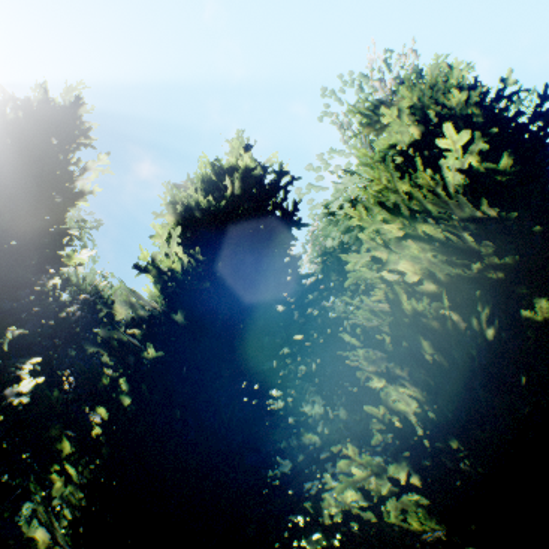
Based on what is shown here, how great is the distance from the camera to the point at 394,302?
7552mm

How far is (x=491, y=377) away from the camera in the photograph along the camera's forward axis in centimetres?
849

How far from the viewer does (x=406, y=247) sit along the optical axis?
8847 millimetres

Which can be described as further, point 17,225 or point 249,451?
point 17,225

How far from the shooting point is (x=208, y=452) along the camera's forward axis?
587 centimetres

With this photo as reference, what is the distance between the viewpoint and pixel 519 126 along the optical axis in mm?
10225

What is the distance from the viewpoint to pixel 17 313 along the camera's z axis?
8.60m

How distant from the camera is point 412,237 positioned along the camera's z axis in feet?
29.0

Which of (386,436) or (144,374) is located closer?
(144,374)

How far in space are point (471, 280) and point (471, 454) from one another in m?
2.94

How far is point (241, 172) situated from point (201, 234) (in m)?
1.67

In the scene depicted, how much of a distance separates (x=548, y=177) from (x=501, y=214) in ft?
8.82

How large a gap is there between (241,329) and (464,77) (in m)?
9.61

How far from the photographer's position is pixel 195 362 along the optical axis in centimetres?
727

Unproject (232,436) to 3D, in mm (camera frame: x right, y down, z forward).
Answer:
(-618, 2225, 6939)

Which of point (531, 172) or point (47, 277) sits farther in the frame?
point (47, 277)

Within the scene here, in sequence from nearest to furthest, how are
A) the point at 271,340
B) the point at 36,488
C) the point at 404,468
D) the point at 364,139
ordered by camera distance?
the point at 36,488
the point at 404,468
the point at 271,340
the point at 364,139

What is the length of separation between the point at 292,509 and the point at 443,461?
2061 mm

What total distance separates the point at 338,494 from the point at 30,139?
30.5 ft

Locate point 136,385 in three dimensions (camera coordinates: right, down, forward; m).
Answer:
(-2.02, 1.60, 6.96)

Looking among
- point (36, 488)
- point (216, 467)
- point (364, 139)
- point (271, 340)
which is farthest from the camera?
point (364, 139)

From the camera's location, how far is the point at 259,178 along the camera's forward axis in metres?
10.7

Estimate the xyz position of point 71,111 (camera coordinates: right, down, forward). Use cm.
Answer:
(-536, -429, 1165)
